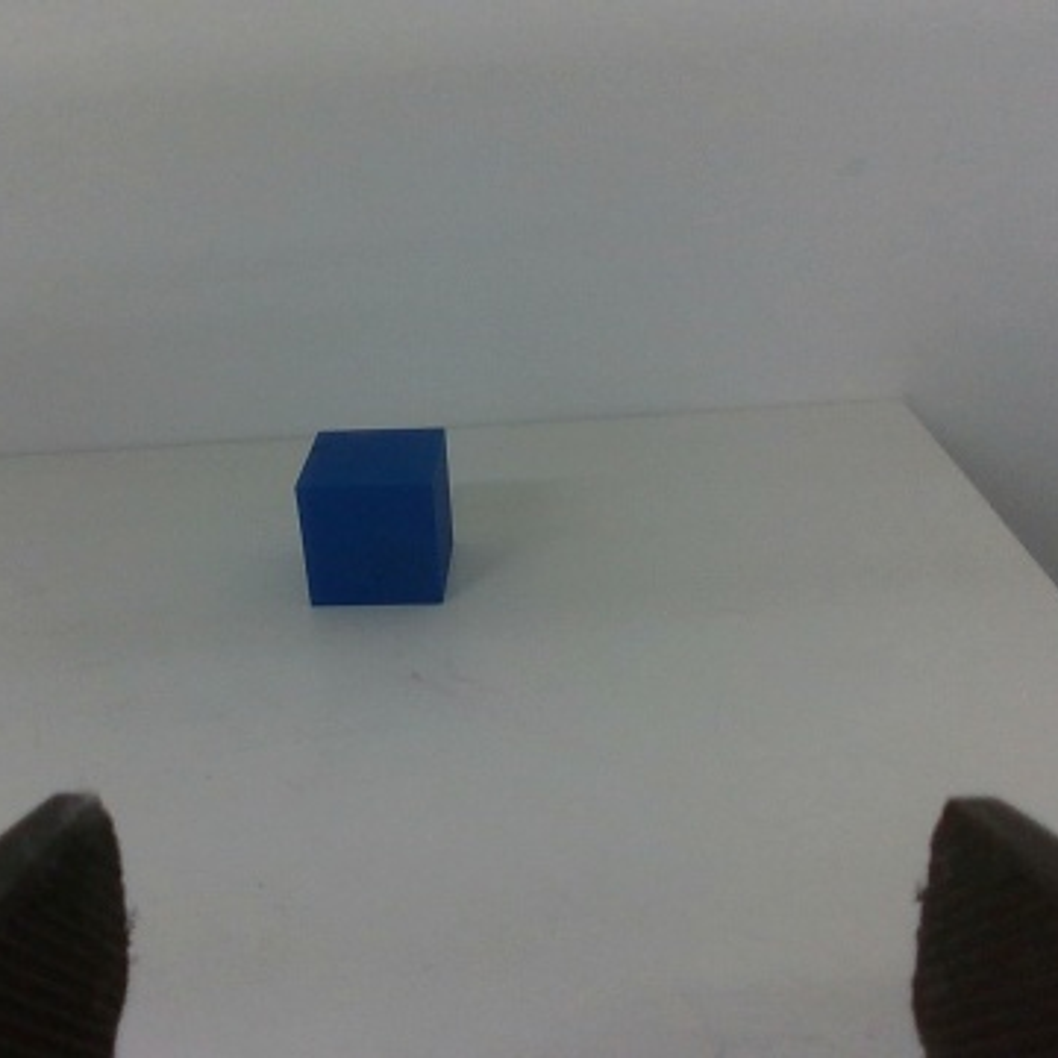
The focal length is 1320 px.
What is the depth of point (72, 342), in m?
0.64
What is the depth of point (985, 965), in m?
0.10
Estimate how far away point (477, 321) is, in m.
0.64
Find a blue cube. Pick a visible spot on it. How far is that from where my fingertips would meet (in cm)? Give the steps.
Where the fingertips would meet: pixel (518, 894), depth ≈ 11.9 cm
Blue cube: pixel (371, 515), depth ≈ 47.4 cm
Forward = object depth - fingertip depth = 47.4 - 11.9 = 35.5 cm
Right of the fingertips ≈ -3.0 cm
Down from the fingertips ≈ -3.9 cm
Total distance = √(forward² + right² + down²) = √(35.5² + (-3.0)² + (-3.9)²) = 35.8 cm
